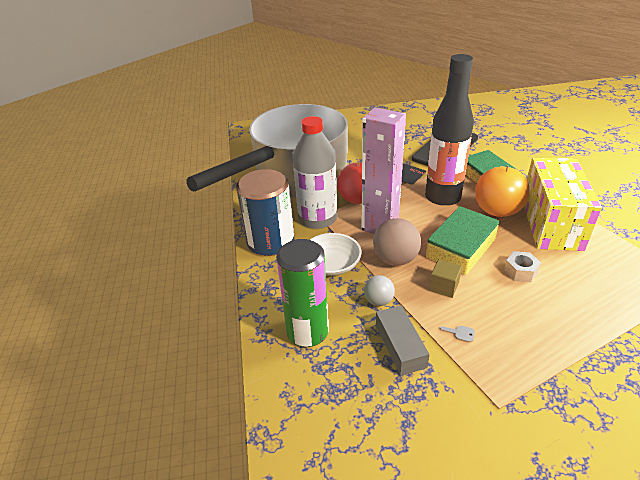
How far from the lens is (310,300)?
21.66 inches

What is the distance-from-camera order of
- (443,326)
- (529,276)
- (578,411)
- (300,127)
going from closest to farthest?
(578,411) → (443,326) → (529,276) → (300,127)

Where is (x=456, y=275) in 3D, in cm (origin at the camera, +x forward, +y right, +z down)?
(63.9, 17.6, 4.6)

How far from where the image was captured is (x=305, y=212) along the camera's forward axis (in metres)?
0.767

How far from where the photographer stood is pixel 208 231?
7.442 feet

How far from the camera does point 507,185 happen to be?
73.3 cm

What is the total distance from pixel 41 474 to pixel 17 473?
0.239 ft

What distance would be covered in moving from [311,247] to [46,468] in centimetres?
136.1

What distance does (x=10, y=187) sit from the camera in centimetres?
264.3

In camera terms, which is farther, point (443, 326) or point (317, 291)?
point (443, 326)

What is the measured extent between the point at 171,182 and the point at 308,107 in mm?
1851

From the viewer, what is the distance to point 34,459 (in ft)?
4.795

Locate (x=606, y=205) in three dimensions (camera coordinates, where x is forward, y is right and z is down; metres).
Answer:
(0.796, 0.461, -0.056)

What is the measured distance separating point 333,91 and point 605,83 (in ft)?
7.953

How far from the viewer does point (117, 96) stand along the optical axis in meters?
3.524

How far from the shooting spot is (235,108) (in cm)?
327.8

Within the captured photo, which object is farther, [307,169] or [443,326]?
[307,169]
